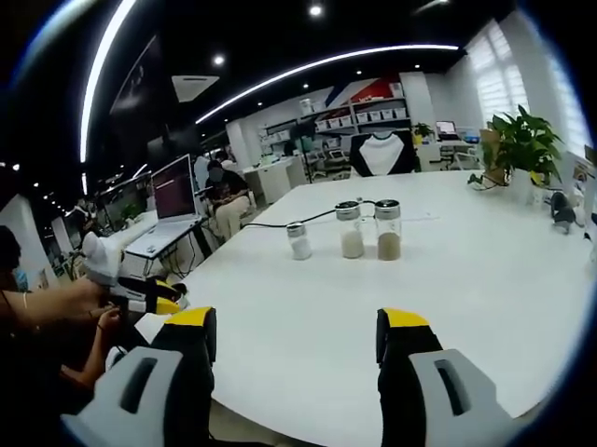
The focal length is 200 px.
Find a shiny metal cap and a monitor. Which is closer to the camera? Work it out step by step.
Shiny metal cap: pixel (347, 209), depth ≈ 40.1 cm
Monitor: pixel (173, 181), depth ≈ 67.9 cm
Comparison: 40.1 < 67.9
Answer: shiny metal cap
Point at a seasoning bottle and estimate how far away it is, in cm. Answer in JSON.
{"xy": [388, 221], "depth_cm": 36.2}
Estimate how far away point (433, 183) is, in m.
0.743
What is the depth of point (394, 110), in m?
3.842
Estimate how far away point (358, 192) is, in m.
0.881
